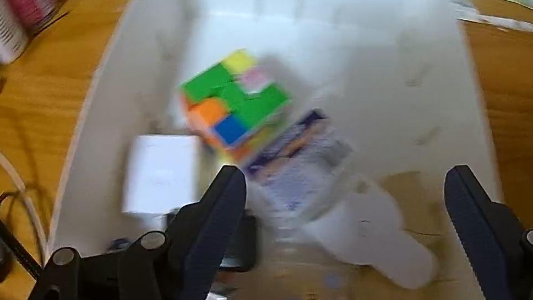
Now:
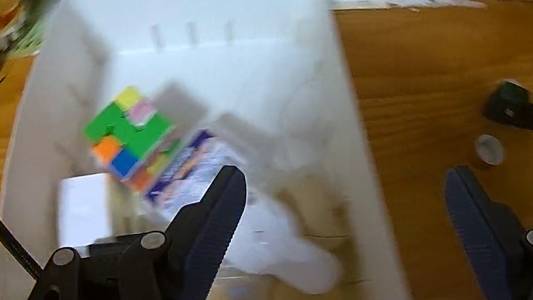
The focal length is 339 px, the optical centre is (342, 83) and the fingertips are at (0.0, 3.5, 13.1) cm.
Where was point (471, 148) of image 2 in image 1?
out of view
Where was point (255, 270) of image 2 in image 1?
[353, 260]
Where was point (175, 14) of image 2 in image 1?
out of view
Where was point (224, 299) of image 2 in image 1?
[317, 287]
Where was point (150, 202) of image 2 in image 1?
[250, 176]
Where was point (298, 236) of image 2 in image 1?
[400, 229]
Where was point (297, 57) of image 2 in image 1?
[402, 54]
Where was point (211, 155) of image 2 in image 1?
[321, 136]
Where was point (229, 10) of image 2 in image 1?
out of view
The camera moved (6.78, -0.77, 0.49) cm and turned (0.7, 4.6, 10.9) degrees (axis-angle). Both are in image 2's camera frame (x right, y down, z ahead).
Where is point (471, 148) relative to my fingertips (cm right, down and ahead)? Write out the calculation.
Same point in image 1: out of view, so can't triangulate
Depth ≈ 30.3 cm
Right of the camera ≈ 12.4 cm
Down from the camera ≈ 6.3 cm
Offset = (right, down, depth) - fingertips = (12.4, 6.3, 30.3) - (0.0, 3.5, 13.1) = (12.4, 2.8, 17.2) cm
If I closed now, would that point be between the fingertips? no
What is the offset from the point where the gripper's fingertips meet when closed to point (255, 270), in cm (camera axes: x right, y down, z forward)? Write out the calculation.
Same point in image 1: (353, 260)
Lens distortion: too large to triangulate
Depth ≈ 18.7 cm
Right of the camera ≈ -5.5 cm
Down from the camera ≈ 11.9 cm
Offset = (right, down, depth) - fingertips = (-5.5, 11.9, 18.7) - (0.0, 3.5, 13.1) = (-5.5, 8.4, 5.6) cm
If I closed now, would that point be between the fingertips? no
